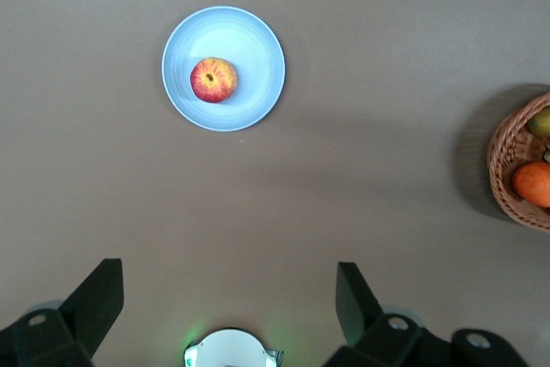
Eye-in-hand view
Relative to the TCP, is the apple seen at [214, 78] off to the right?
no
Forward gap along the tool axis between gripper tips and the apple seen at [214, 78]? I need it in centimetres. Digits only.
40.2
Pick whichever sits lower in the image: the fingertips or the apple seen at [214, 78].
the fingertips
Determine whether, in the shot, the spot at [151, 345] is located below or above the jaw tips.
below
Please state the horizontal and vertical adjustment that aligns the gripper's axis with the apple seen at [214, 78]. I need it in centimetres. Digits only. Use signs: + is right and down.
-5.0, -13.0
